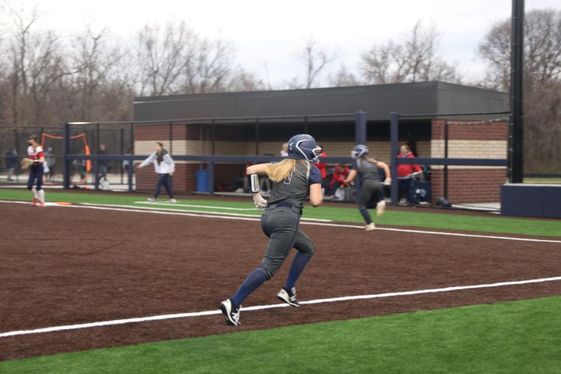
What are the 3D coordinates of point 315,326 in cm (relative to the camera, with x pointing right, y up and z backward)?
(32, -128, -679)

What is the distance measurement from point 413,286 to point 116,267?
13.5ft

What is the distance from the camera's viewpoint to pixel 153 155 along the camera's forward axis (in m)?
22.6

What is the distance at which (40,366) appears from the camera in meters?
5.54

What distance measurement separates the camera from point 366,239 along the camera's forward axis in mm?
13602

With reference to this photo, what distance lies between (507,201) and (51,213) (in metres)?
11.6

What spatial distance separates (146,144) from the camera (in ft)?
102

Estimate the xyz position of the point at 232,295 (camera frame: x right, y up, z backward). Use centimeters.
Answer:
(-54, -121, -830)

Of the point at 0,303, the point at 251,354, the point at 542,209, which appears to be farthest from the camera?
the point at 542,209

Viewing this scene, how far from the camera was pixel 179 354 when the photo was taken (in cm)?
582

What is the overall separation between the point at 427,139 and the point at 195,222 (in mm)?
12246

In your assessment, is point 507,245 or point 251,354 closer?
point 251,354

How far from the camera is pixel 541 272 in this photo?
9.86 meters

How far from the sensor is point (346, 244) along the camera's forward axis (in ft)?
42.5

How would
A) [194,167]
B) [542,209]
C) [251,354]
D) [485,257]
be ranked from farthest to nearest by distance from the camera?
1. [194,167]
2. [542,209]
3. [485,257]
4. [251,354]

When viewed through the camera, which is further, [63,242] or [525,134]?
[525,134]

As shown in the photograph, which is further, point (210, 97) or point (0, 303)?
point (210, 97)

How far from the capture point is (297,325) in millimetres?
6816

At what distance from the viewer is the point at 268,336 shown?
6391mm

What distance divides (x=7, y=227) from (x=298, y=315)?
10.1 metres

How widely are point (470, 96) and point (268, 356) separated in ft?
68.7

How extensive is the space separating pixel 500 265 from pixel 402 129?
1685 cm

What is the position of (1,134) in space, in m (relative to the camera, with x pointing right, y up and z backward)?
(-14.36, 2.68, -38.12)
